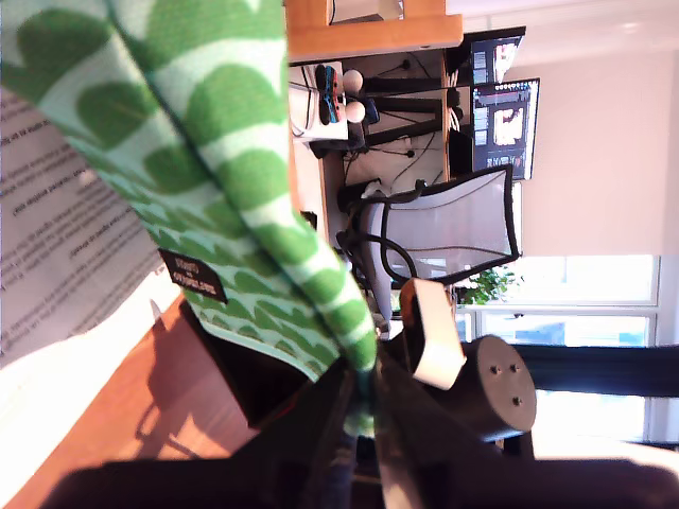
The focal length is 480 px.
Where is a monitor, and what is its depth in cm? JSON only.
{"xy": [503, 106], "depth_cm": 289.3}
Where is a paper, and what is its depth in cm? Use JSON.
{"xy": [79, 251], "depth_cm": 22.3}
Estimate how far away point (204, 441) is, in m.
0.323
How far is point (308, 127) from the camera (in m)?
1.505
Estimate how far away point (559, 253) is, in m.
3.605
